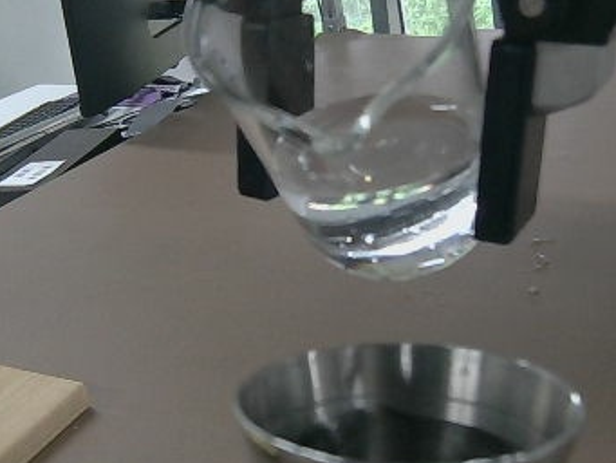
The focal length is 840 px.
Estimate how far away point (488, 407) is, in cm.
16.4
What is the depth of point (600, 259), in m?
0.588
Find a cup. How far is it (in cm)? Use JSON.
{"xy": [358, 122], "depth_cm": 14.4}
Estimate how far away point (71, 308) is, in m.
0.601
